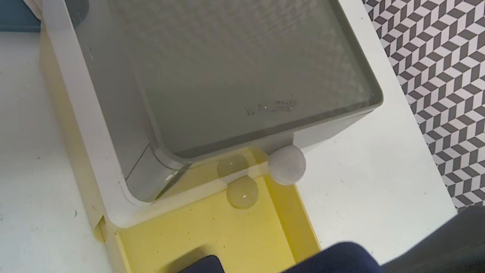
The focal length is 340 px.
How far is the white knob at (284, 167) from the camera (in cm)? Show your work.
Physical size ~ 2.9 cm
Opposite edges: (270, 173), (305, 159)
Size in pixels = sqrt((305 - 270)**2 + (173 - 159)**2) = 38 px
Distance from the camera = focal length * physical size / size in pixels = 340 * 2.9 / 38 = 25.9 cm
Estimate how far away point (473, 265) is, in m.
0.14
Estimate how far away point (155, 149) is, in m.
0.18
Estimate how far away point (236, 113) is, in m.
0.21
